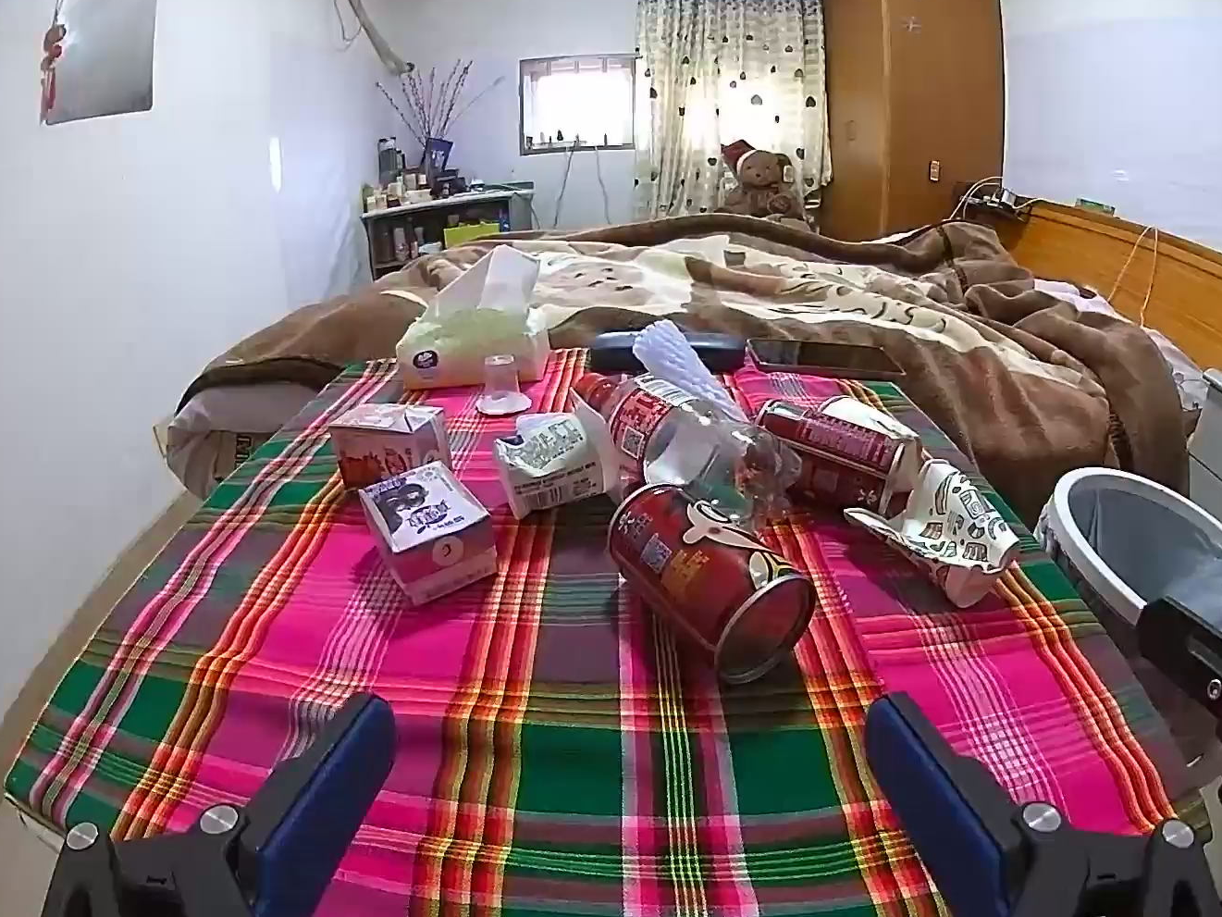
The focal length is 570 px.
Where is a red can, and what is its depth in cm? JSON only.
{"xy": [698, 570], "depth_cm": 21.2}
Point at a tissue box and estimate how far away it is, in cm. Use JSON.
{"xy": [432, 528], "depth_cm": 25.2}
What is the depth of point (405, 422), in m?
0.315
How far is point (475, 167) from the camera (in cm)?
230.5
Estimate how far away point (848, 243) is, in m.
1.475
